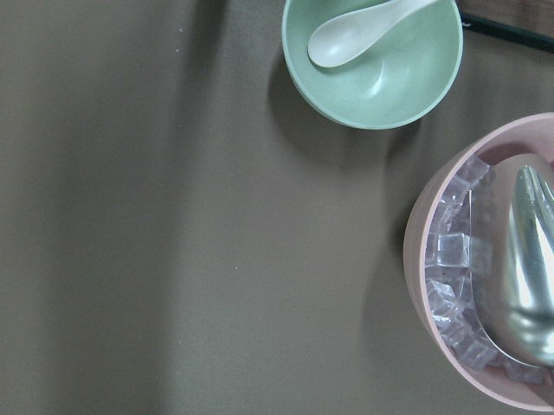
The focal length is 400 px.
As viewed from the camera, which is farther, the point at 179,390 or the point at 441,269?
the point at 179,390

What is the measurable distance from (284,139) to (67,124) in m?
0.172

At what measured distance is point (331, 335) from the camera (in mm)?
339

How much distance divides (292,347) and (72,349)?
0.575 ft

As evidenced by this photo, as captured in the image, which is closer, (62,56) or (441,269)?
(441,269)

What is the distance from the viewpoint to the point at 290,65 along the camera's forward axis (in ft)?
0.912

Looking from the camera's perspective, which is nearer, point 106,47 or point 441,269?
point 441,269

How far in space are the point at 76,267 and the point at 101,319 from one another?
4.6 cm

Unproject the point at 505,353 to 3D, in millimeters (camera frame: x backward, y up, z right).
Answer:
(-275, -102, 157)

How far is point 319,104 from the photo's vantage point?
28.4cm

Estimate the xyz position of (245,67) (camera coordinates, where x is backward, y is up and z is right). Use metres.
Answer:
(-0.332, 0.116, -0.027)

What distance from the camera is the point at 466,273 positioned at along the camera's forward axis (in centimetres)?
28.8

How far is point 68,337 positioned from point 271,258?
0.562 ft

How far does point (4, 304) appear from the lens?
0.310 meters

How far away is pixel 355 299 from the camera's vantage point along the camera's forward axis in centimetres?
34.1

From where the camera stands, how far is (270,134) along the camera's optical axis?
0.333 m

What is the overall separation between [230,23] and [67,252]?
0.226m

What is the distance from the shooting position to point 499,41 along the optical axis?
1.168 ft

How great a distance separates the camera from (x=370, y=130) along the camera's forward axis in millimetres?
342

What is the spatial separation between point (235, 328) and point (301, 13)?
9.98 inches

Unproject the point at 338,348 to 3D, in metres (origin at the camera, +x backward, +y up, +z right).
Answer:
(-0.339, -0.121, 0.051)
